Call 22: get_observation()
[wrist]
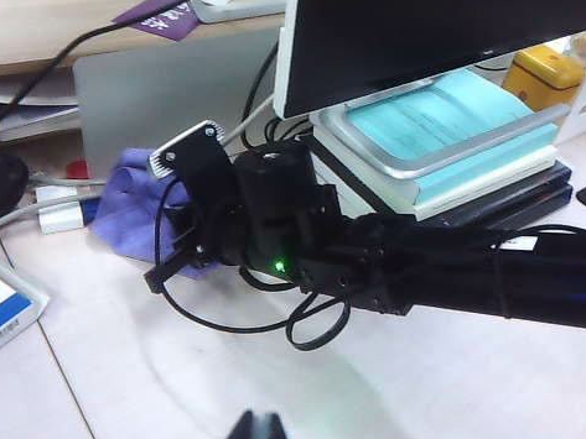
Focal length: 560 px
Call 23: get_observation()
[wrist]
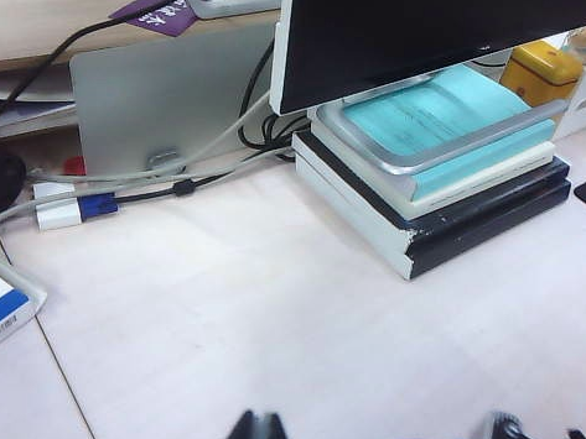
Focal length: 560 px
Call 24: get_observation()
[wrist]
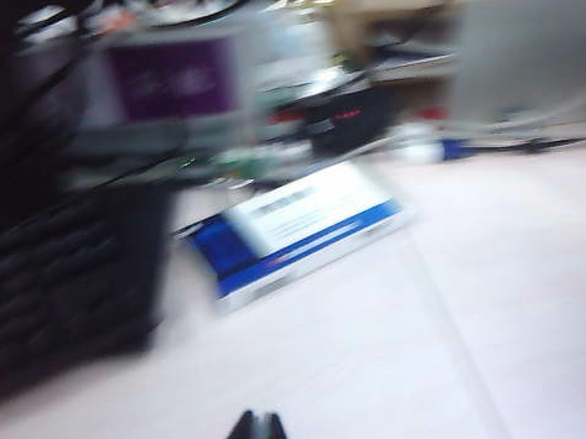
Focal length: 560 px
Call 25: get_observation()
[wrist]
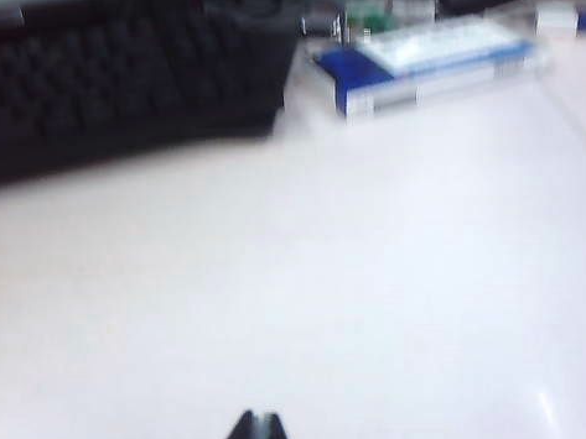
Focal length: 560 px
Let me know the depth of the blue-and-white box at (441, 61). About 462 millimetres.
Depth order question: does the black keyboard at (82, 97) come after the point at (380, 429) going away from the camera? Yes.
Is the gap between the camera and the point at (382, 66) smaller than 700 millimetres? Yes.
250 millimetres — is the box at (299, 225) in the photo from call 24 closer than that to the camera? No.
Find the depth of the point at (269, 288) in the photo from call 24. About 474 millimetres.
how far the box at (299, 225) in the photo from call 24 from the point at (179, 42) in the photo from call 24 About 197 millimetres.
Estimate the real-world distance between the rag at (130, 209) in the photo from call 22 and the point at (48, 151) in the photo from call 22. About 156 millimetres.
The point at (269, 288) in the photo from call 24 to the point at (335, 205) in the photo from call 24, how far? About 105 millimetres.
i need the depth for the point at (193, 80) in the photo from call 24 About 531 millimetres.
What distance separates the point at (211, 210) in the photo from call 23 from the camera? About 627 millimetres.
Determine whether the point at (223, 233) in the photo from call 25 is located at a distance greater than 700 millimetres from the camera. No.
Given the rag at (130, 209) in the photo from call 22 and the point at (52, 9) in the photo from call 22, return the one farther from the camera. The point at (52, 9) in the photo from call 22.
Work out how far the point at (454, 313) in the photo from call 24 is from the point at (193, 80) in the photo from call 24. About 315 millimetres.
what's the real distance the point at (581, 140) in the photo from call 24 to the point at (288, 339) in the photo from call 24 About 414 millimetres.
